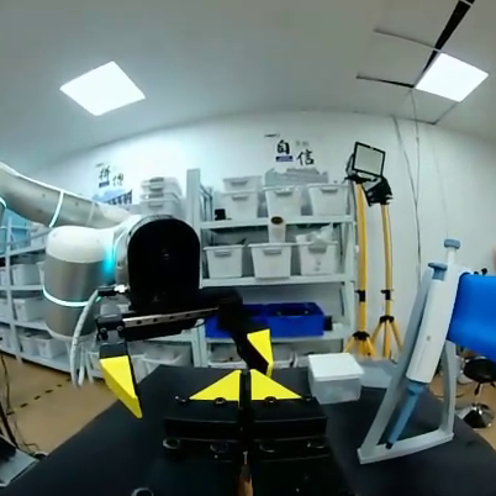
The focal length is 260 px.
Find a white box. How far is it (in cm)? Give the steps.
Position in the image: (223, 258)
Edges: (223, 245), (225, 276)
Apparent span = √((225 − 223)² + (276 − 245)²) = 31 px
True span ≈ 22.3 cm
Depth = focal length × true span ÷ apparent span = 260 × 22.3 ÷ 31 = 187.0 cm
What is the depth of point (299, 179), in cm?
226.3
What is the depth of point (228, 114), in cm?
231.5
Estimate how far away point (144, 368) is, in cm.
193.4
